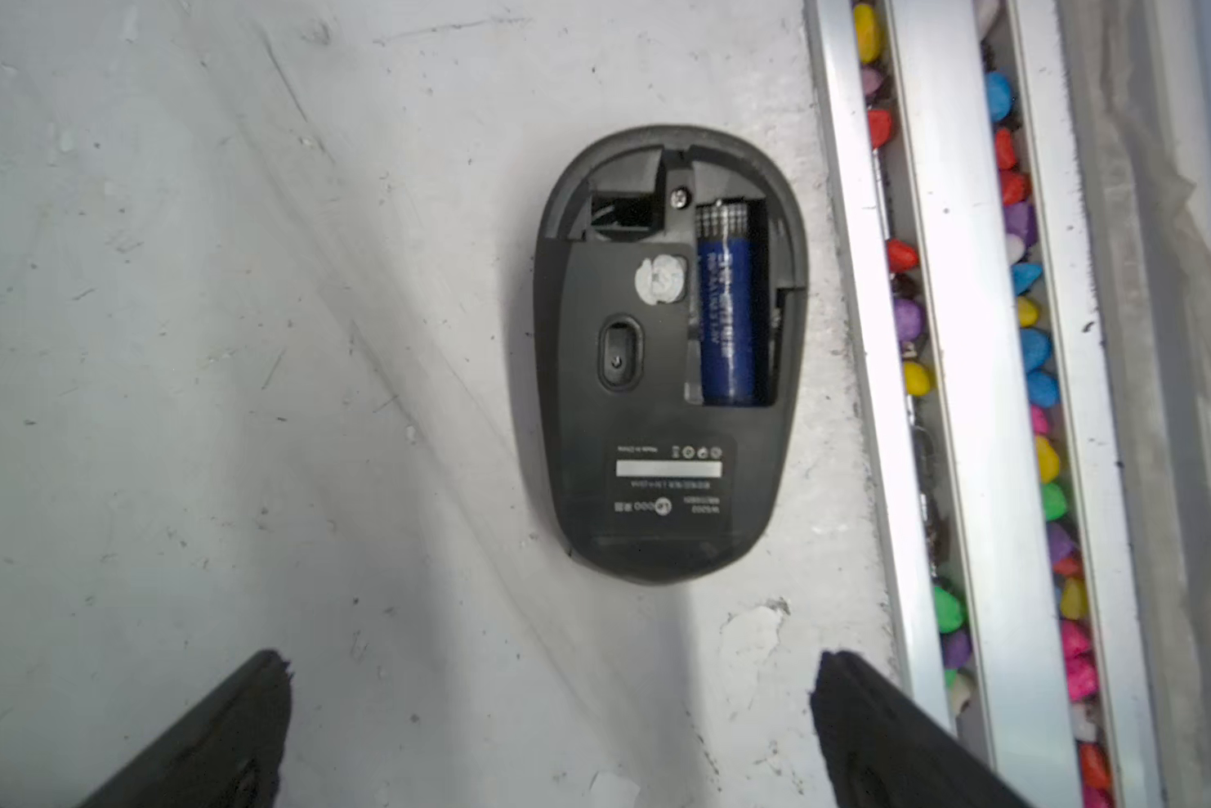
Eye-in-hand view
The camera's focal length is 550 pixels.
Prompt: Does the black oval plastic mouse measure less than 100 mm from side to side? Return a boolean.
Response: True

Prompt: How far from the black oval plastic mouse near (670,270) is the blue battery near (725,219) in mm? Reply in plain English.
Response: approx 17 mm

